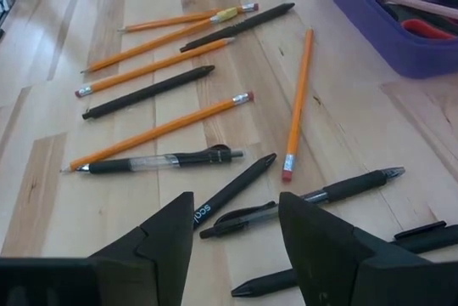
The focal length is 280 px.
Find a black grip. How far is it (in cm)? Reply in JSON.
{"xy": [350, 187], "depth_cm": 18.0}
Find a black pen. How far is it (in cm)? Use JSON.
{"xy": [259, 166], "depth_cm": 20.3}
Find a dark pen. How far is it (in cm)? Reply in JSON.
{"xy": [435, 236], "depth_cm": 15.5}
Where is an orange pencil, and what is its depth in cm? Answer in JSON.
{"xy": [305, 62], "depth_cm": 26.0}
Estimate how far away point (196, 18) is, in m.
0.350
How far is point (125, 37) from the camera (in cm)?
36.0
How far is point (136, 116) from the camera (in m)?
0.269
